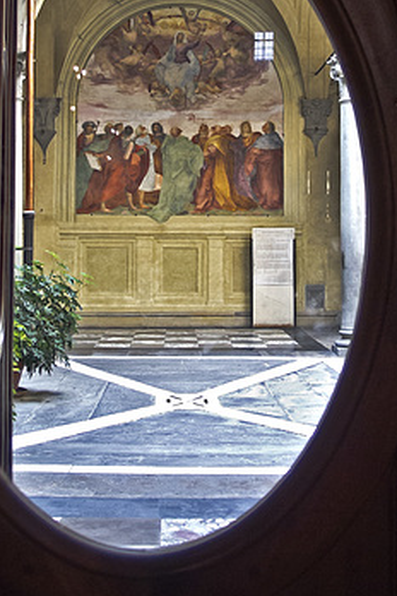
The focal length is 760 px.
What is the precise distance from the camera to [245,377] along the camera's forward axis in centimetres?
701

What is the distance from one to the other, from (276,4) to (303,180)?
2.77 metres

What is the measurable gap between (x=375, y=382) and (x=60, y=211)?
11186 mm

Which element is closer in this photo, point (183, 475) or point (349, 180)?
point (183, 475)

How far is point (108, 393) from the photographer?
612 cm

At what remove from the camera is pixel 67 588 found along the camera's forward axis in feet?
3.04

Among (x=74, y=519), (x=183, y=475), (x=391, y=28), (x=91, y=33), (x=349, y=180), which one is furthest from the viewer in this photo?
(x=91, y=33)

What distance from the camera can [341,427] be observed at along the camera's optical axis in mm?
931

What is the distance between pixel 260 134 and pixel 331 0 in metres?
11.5

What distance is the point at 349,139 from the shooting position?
893 cm

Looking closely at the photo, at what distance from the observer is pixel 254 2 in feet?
38.0

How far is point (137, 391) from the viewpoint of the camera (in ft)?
20.3

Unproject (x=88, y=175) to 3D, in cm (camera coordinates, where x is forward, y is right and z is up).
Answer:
(1192, -176, 195)

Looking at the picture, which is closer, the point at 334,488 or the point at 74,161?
the point at 334,488

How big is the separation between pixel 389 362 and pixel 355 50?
14.8 inches

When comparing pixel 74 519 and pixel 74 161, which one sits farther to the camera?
pixel 74 161

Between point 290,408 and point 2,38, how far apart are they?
13.7 feet

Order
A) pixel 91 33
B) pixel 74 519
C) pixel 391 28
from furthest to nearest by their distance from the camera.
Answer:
1. pixel 91 33
2. pixel 74 519
3. pixel 391 28

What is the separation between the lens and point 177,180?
1207 centimetres

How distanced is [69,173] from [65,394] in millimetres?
6473

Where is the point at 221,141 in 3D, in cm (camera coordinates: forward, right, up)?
(1213, 38, 254)

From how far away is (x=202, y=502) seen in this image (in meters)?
3.14

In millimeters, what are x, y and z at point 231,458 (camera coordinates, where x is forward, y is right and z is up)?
(4001, 165, -801)
